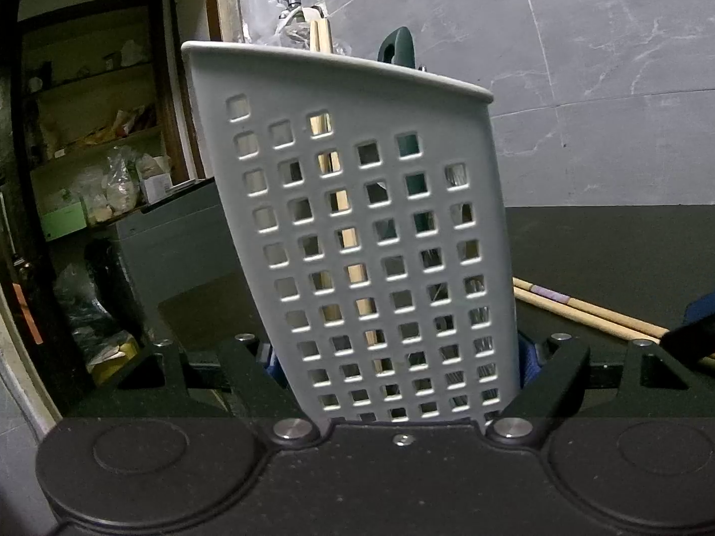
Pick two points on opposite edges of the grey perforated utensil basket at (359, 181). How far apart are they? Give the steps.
Real size: about 6.7 cm
Edges: (235, 245), (504, 215)
Apparent size = sqrt((504 - 235)^2 + (245 - 215)^2) = 271 px
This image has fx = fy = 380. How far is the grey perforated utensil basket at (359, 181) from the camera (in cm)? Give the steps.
Depth = focal length * real size / apparent size = 380 * 6.7 / 271 = 9.4 cm
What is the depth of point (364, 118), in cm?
8.2
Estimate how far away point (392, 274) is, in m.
0.093
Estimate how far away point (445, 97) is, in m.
0.082
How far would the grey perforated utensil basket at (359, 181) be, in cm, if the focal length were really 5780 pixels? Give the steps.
Depth = focal length * real size / apparent size = 5780 * 6.7 / 271 = 142.9 cm
